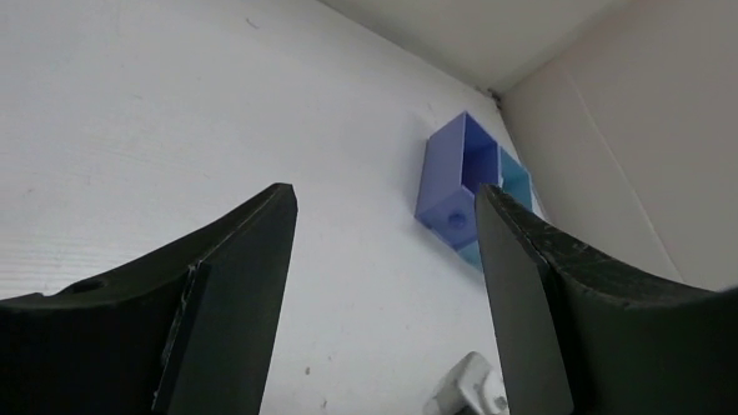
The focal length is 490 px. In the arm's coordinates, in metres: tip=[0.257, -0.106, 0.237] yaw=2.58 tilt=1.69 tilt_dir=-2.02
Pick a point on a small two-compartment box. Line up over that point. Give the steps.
Small two-compartment box: pixel (456, 169)
Where the gripper would land: (93, 401)
Gap right in the picture ≈ 0.256 m
Gap up in the picture ≈ 0.307 m
Picture right, in the arm's axes = (cos(yaw), sin(yaw)) = (cos(2.58), sin(2.58)) = (-0.846, 0.533)
Picture up, in the arm's axes = (-sin(yaw), cos(yaw)) = (-0.533, -0.846)
Move = gap right × picture right + gap up × picture up = 0.256 × (-0.846, 0.533) + 0.307 × (-0.533, -0.846) = (-0.380, -0.123) m
New position = tip + move = (0.257, -0.106) + (-0.380, -0.123) = (-0.123, -0.229) m
Distance to move = √((-0.380)² + (-0.123)²) = 0.399 m
Lined up before the move (within 0.02 m)? 0.399 ≥ 0.02, so no
